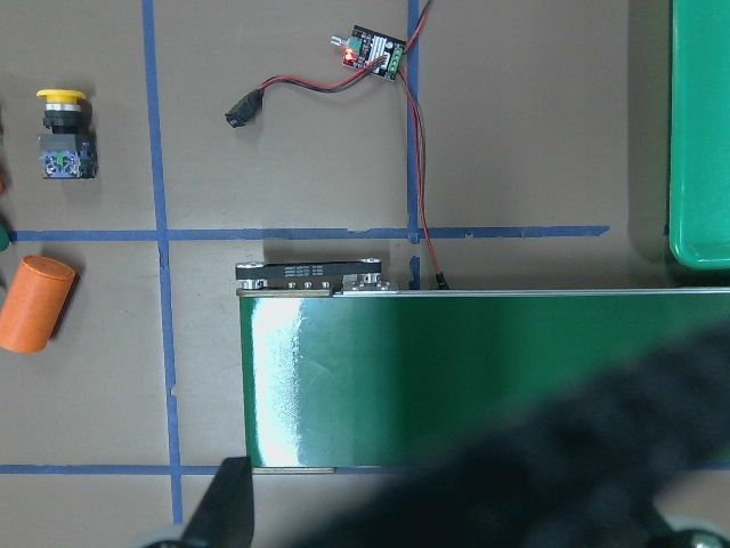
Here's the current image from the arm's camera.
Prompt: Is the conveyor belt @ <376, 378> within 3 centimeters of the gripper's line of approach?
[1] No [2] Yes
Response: 1

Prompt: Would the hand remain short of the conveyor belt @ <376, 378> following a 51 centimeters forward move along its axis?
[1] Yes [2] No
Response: 2

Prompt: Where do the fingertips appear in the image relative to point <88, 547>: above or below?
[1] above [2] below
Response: 1

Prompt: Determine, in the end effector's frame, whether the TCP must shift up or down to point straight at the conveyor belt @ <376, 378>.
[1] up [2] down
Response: 2

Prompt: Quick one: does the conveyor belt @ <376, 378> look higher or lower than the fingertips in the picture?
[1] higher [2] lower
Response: 1

